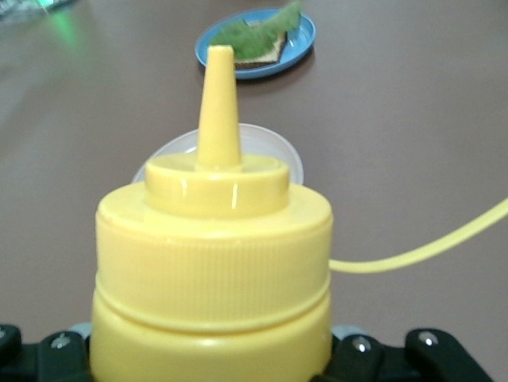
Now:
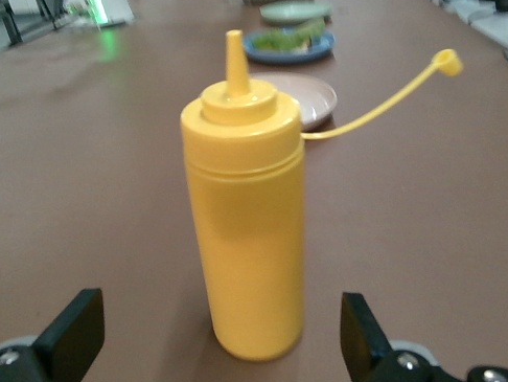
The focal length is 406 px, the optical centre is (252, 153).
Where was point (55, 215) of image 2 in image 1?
out of view
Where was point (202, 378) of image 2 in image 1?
out of view
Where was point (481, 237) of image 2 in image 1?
out of view
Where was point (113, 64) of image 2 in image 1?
[52, 89]
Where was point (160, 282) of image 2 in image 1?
out of view
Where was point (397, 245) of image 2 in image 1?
out of view
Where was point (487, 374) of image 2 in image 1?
on the gripper
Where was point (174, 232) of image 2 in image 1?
out of view
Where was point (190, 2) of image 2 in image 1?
out of view
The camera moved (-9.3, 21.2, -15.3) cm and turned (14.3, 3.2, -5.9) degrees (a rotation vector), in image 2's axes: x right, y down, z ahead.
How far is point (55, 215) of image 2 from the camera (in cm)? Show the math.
Match in image 1: out of view, so can't triangulate
Estimated depth ≈ 40.5 cm
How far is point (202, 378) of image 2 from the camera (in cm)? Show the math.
Match in image 1: out of view, so can't triangulate
Estimated depth ≈ 24.8 cm
